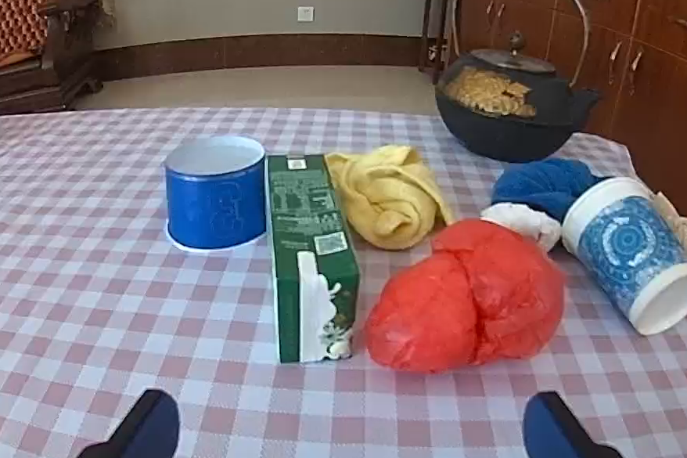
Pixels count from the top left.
If this photo were placed immediately to the left of another photo, would the red plastic bag located at 483,299 be closer to the join than to this photo's outer edge? Answer: Yes.
If we cropped this photo down to only its right half, would the red plastic bag located at 483,299 still be in it? Answer: Yes.
